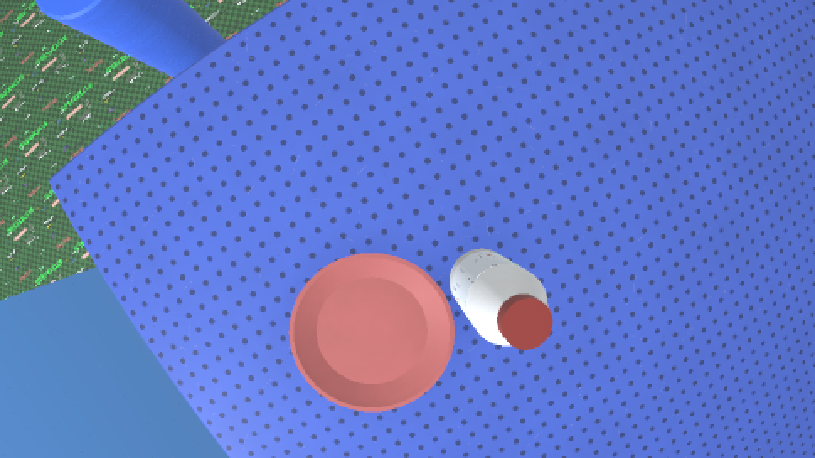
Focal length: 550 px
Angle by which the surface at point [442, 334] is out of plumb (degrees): 60
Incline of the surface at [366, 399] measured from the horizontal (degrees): 30
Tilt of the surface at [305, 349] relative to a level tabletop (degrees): 31
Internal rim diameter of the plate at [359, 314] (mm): 124
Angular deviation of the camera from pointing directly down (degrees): 6
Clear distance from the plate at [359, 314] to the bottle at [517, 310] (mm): 6
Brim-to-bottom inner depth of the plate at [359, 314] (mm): 10
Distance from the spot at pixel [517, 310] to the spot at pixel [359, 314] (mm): 169
